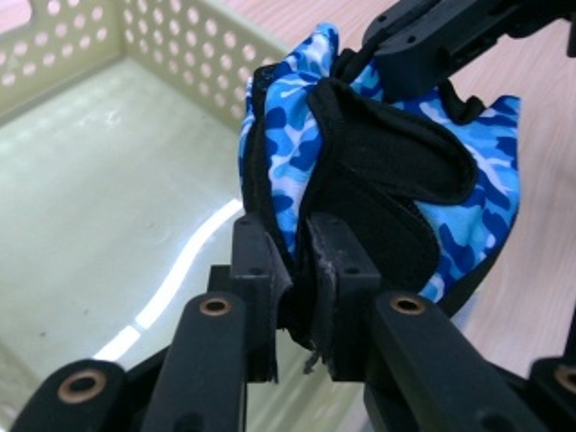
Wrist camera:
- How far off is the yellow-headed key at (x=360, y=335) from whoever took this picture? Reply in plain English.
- I'd need a view that shows the yellow-headed key, and this one doesn't.
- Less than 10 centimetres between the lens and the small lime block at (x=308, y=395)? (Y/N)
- There isn't a small lime block in this view.
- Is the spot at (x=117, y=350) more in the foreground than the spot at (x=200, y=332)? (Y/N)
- N
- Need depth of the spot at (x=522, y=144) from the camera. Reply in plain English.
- Roughly 36.2 centimetres.
